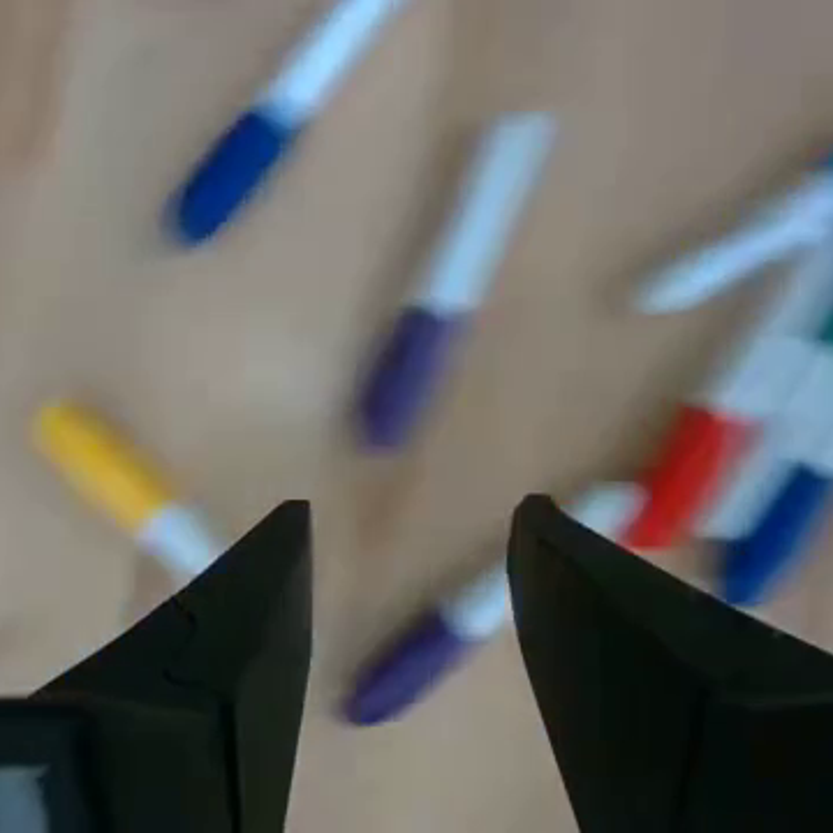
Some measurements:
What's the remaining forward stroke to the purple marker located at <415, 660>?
About 5.4 cm.

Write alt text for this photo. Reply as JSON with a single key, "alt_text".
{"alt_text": "Blurry view of white markers with colored caps scattered on a light brown surface, with two black gripper fingers at the bottom."}

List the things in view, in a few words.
markers, black gripper fingers, light brown surface

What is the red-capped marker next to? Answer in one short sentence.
The red-capped marker is next to a blue-capped marker on the right side.

